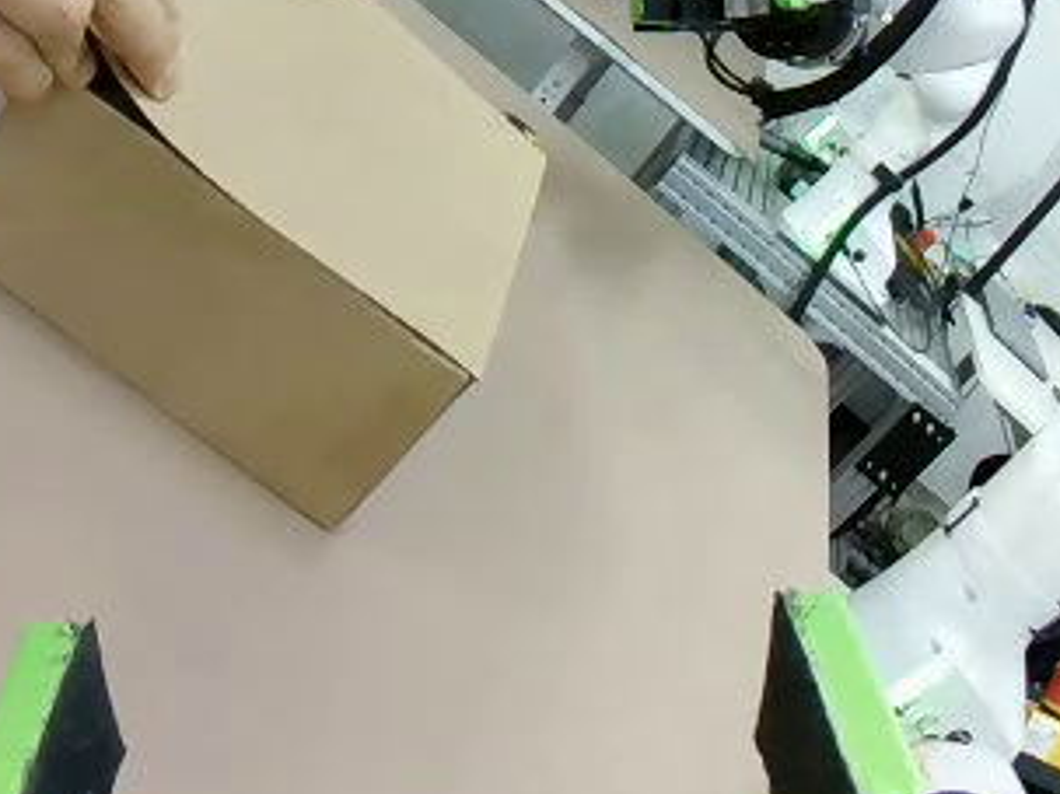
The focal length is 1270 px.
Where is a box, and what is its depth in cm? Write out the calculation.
Position in the image: (278, 246)
Edges: (109, 82), (480, 368)
Size in pixels = sqrt((480 - 109)^2 + (368 - 82)^2) = 468 px
Physical size: about 15.4 cm
Distance from the camera = focal length * physical size / size in pixels = 1270 * 15.4 / 468 = 41.8 cm
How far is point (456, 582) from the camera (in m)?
0.47
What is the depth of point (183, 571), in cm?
39.0
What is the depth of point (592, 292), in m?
0.78
